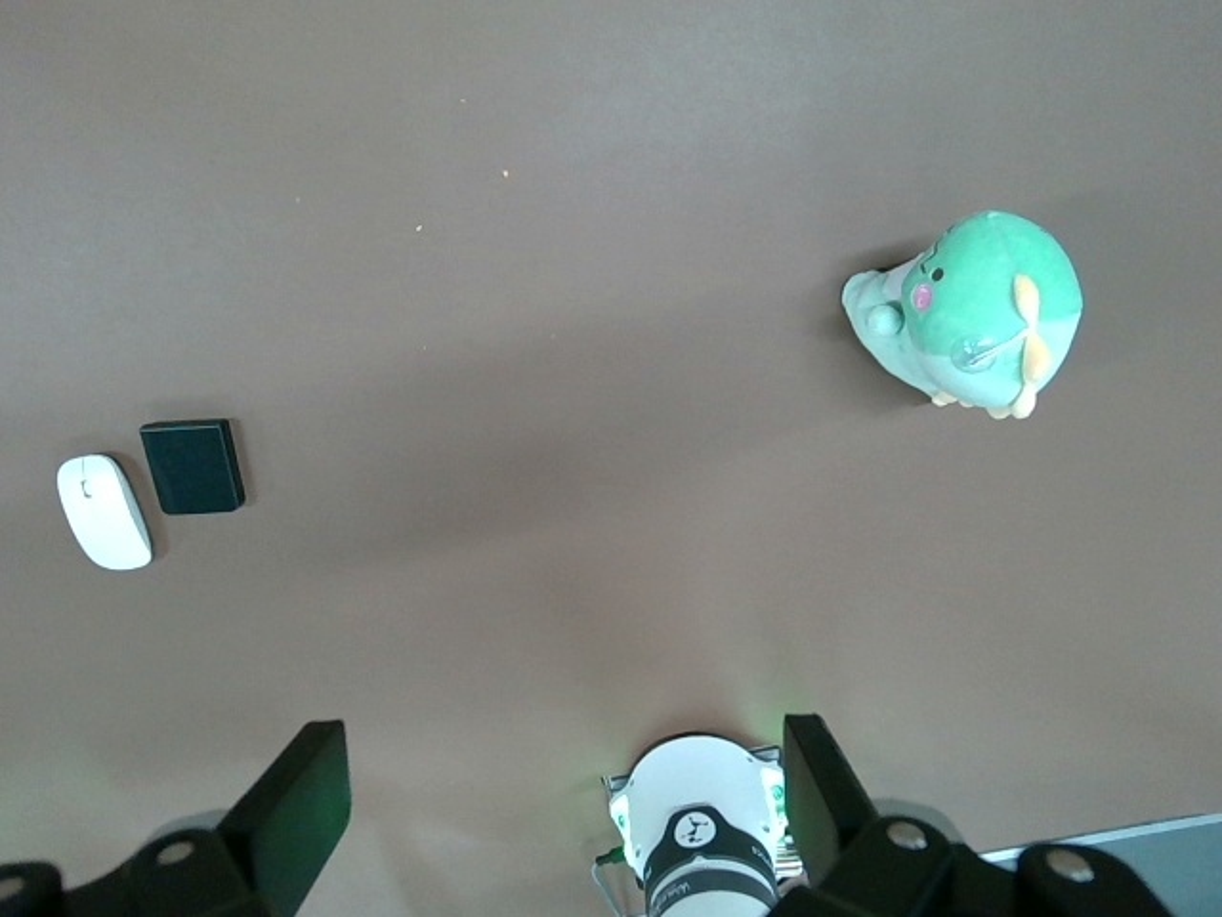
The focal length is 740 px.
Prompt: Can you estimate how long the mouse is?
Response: Somewhere around 11.4 cm.

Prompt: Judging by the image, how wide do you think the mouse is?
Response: It's about 6.6 cm across.

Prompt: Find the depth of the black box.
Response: It's 65.1 cm away.

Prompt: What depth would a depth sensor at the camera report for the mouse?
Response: Estimated at 66.1 cm.

